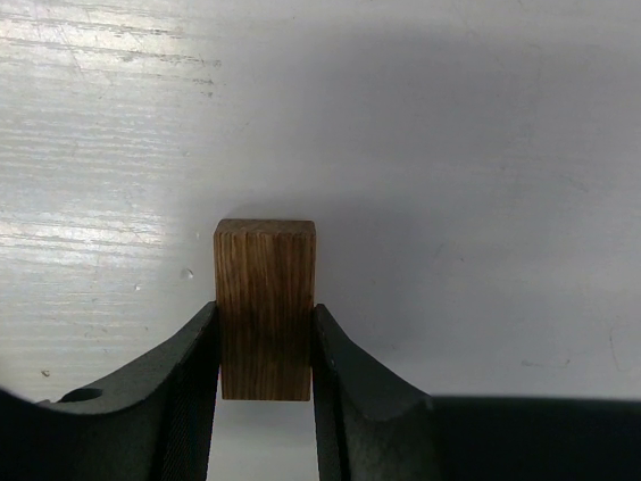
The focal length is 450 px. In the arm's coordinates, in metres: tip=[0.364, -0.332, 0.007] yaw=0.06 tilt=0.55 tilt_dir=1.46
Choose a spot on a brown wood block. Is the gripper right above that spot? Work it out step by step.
Brown wood block: at (264, 256)
Spot straight below the gripper: (265, 309)
Offset right in the image: about -0.001 m
Offset up in the image: about 0.024 m
Image right, in the arm's axes = (cos(yaw), sin(yaw)) = (cos(0.06), sin(0.06)) = (0.998, 0.060)
Image up, in the arm's axes = (-sin(yaw), cos(yaw)) = (-0.060, 0.998)
Move = offset right * image right + offset up * image up = -0.001 * (0.998, 0.060) + 0.024 * (-0.060, 0.998) = (-0.002, 0.024) m
New position = tip + move = (0.364, -0.332) + (-0.002, 0.024) = (0.362, -0.308) m
Distance to move = sqrt((-0.002)^2 + 0.024^2) = 0.024 m
Lined up (within 0.02 m)? 0.024 >= 0.02, so no
